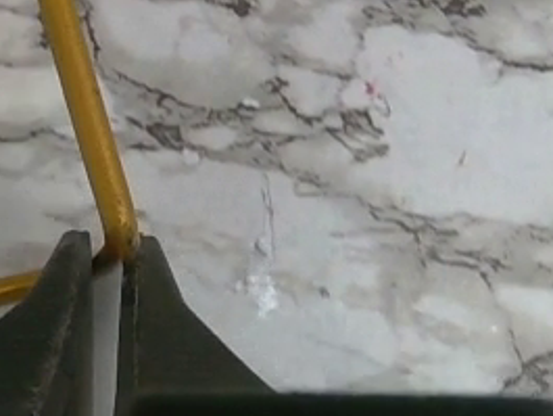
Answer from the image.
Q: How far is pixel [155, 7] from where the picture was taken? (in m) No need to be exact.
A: 0.17
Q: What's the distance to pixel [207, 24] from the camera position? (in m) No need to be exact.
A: 0.17
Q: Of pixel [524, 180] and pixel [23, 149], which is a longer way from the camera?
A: pixel [524, 180]
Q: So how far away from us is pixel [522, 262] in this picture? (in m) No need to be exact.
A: 0.19
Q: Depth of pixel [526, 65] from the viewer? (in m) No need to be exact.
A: 0.19
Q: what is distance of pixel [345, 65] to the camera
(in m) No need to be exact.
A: 0.18
